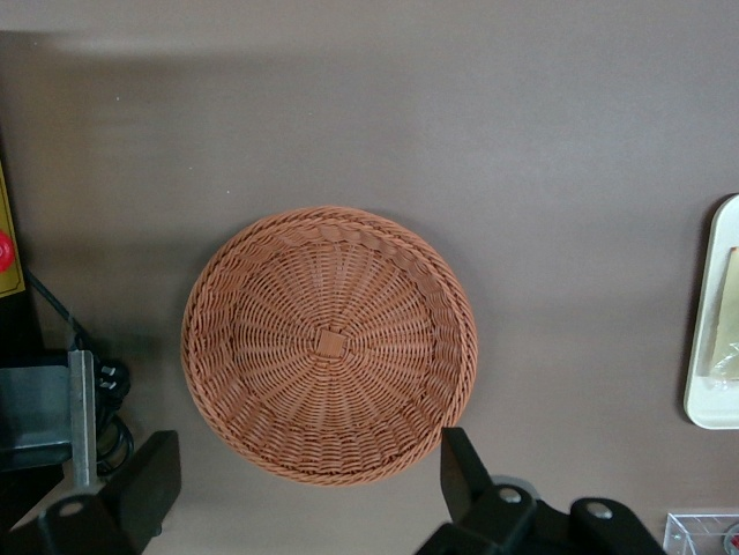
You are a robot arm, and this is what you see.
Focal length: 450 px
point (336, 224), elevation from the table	5.4 cm
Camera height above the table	46.9 cm
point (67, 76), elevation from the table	0.0 cm
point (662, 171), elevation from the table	0.0 cm
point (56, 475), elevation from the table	2.6 cm
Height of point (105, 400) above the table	3.0 cm
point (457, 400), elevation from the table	5.6 cm
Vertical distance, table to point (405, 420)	2.5 cm
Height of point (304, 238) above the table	2.4 cm
